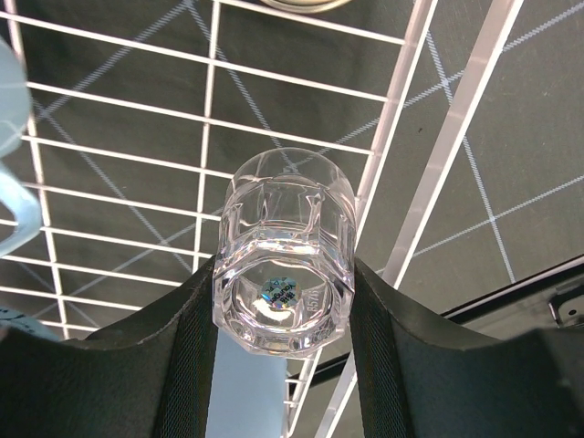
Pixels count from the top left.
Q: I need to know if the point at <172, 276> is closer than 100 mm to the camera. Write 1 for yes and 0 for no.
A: 0
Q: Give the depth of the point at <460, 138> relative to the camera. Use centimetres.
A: 11.4 cm.
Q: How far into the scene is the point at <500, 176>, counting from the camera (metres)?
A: 0.240 m.
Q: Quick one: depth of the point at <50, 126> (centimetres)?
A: 21.6 cm.
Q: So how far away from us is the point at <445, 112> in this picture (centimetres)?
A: 21.8 cm.
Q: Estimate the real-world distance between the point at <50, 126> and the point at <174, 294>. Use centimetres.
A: 17.9 cm.
